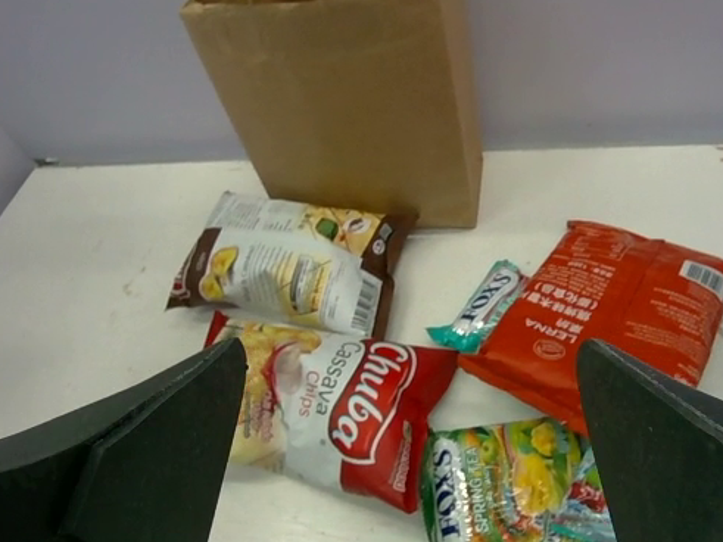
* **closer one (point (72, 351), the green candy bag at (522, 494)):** green candy bag at (522, 494)
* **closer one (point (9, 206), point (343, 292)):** point (343, 292)
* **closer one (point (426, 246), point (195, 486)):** point (195, 486)
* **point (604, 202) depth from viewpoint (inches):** 26.4
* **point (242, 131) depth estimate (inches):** 25.8
